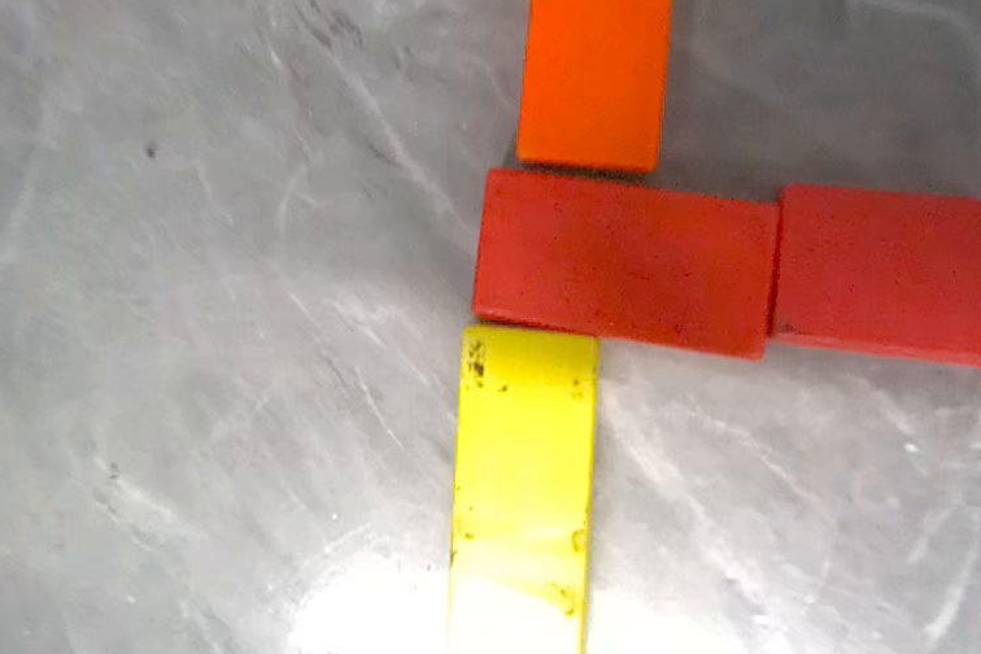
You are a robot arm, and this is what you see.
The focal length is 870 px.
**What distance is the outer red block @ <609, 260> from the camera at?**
It's about 17.8 cm away.

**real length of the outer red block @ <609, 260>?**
Estimated 5.8 cm.

